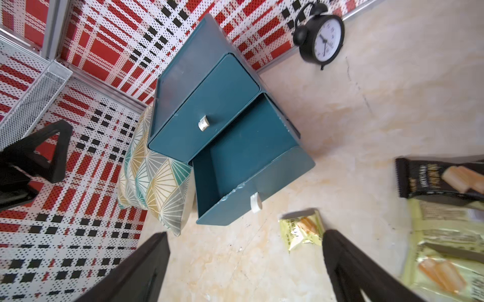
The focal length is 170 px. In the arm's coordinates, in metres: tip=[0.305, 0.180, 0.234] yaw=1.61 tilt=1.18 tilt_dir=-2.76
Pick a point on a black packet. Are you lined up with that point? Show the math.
Black packet: at (419, 174)
Spot straight below the gripper: (343, 262)
Error right in the picture ≈ 0.118 m
Error up in the picture ≈ 0.085 m
Picture right, in the arm's axes = (cos(yaw), sin(yaw)) = (cos(1.61), sin(1.61)) = (-0.039, 0.999)
Picture up, in the arm's axes = (-sin(yaw), cos(yaw)) = (-0.999, -0.039)
Move = error right × picture right + error up × picture up = 0.118 × (-0.039, 0.999) + 0.085 × (-0.999, -0.039) = (-0.090, 0.115) m
Goal = tip + move = (0.305, 0.180) + (-0.090, 0.115) = (0.215, 0.295) m
Distance to move = √((-0.090)² + 0.115²) = 0.146 m
Lined up (within 0.02 m)? 0.146 ≥ 0.02, so no
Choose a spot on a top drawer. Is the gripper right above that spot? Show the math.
Top drawer: at (227, 90)
Spot straight below the gripper: (343, 262)
Error right in the picture ≈ -0.053 m
Error up in the picture ≈ 0.190 m
Picture right, in the arm's axes = (cos(yaw), sin(yaw)) = (cos(1.61), sin(1.61)) = (-0.039, 0.999)
Picture up, in the arm's axes = (-sin(yaw), cos(yaw)) = (-0.999, -0.039)
Move = error right × picture right + error up × picture up = -0.053 × (-0.039, 0.999) + 0.190 × (-0.999, -0.039) = (-0.188, -0.060) m
Goal = tip + move = (0.305, 0.180) + (-0.188, -0.060) = (0.117, 0.120) m
Distance to move = √((-0.188)² + (-0.060)²) = 0.197 m
Lined up (within 0.02 m)? 0.197 ≥ 0.02, so no
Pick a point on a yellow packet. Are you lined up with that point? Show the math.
Yellow packet: at (301, 230)
Spot straight below the gripper: (343, 262)
Error right in the picture ≈ -0.041 m
Error up in the picture ≈ 0.040 m
Picture right, in the arm's axes = (cos(yaw), sin(yaw)) = (cos(1.61), sin(1.61)) = (-0.039, 0.999)
Picture up, in the arm's axes = (-sin(yaw), cos(yaw)) = (-0.999, -0.039)
Move = error right × picture right + error up × picture up = -0.041 × (-0.039, 0.999) + 0.040 × (-0.999, -0.039) = (-0.038, -0.043) m
Goal = tip + move = (0.305, 0.180) + (-0.038, -0.043) = (0.267, 0.137) m
Distance to move = √((-0.038)² + (-0.043)²) = 0.057 m
Lined up (within 0.02 m)? 0.057 ≥ 0.02, so no
